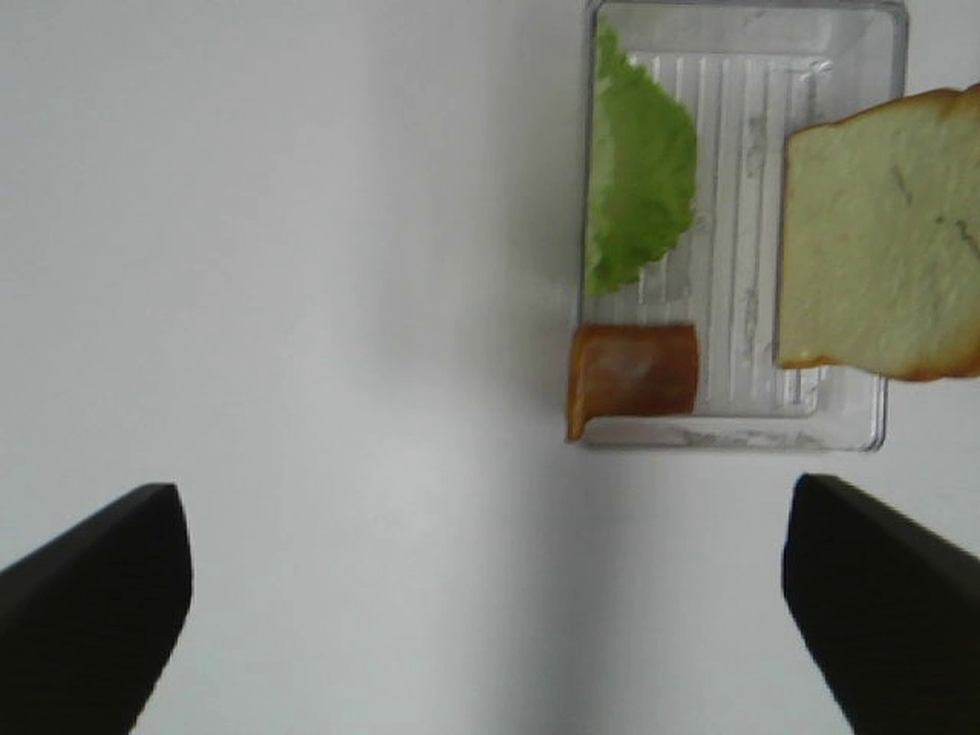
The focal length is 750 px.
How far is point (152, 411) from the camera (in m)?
0.36
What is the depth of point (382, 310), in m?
0.36
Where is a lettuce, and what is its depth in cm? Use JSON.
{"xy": [645, 137], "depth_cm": 35.7}
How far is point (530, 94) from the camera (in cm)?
36.1
